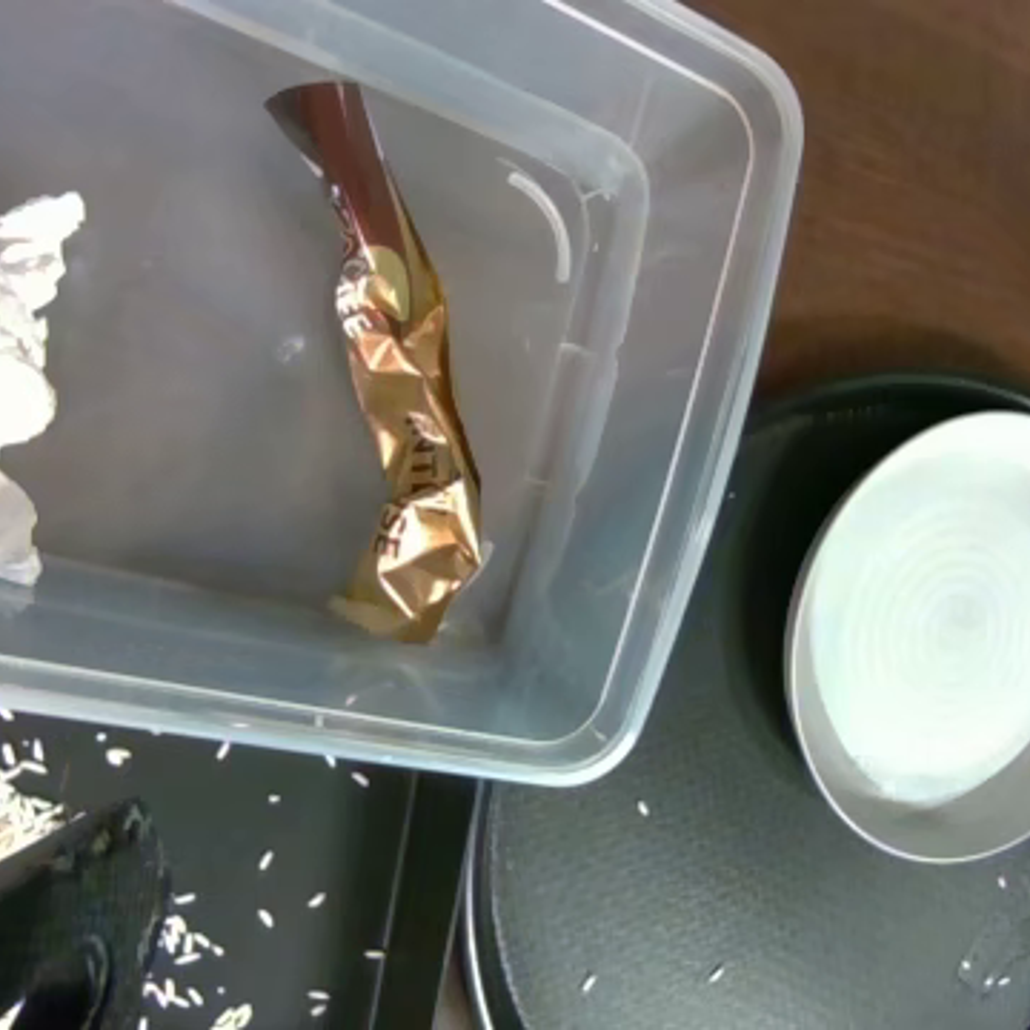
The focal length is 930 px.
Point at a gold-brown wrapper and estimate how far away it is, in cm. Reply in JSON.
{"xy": [422, 562], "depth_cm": 27.8}
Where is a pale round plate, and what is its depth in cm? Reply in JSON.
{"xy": [968, 633], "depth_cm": 39.9}
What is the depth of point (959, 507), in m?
0.389
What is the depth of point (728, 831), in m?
0.364
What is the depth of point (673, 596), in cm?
22.8
